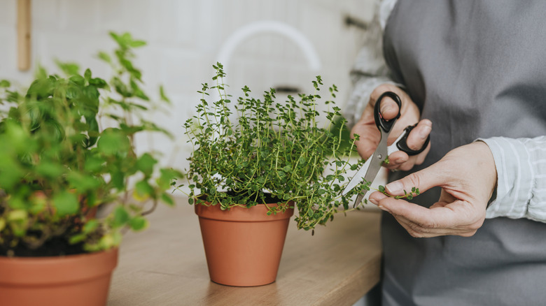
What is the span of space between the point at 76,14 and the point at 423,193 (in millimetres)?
900

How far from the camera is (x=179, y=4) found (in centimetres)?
152

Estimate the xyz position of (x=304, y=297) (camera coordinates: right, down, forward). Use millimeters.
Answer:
(40, 185, 614)

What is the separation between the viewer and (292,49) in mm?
2336

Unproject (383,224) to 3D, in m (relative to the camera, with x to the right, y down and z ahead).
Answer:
(0.21, 0.14, 0.92)

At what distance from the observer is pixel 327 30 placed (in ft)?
8.86

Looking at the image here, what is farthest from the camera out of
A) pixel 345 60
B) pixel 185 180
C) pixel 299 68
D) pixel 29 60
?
pixel 345 60

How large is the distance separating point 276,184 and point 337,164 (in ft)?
0.25

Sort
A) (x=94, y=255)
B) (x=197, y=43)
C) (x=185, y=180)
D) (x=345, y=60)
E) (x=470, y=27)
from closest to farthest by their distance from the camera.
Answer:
1. (x=94, y=255)
2. (x=470, y=27)
3. (x=185, y=180)
4. (x=197, y=43)
5. (x=345, y=60)

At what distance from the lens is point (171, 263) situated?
74 centimetres

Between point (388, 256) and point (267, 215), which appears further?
point (388, 256)

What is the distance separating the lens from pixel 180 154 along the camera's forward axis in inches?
60.7

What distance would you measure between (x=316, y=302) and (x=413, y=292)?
1.00ft

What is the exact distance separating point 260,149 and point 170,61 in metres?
1.00

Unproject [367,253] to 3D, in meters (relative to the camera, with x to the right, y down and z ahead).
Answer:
(0.17, 0.18, 0.88)

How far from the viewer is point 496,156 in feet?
2.16

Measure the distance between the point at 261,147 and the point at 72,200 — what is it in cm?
28

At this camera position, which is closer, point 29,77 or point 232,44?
point 29,77

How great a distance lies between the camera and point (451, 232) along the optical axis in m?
0.65

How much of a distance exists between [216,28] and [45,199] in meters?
1.43

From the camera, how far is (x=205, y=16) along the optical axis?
65.1 inches

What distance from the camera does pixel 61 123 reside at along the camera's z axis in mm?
409

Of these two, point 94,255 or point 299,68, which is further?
point 299,68
